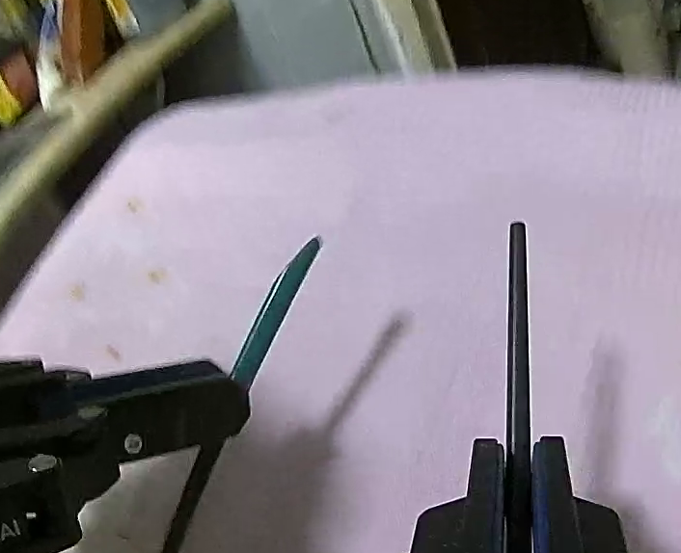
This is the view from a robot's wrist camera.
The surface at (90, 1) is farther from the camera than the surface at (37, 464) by 571 millimeters.
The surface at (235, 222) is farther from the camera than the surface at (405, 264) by 71 millimeters.
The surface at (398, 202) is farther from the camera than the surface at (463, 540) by 178 millimeters.
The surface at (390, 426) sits 192 millimeters from the camera.
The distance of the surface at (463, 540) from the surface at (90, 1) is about 807 millimeters.
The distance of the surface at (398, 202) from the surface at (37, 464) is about 191 millimeters.
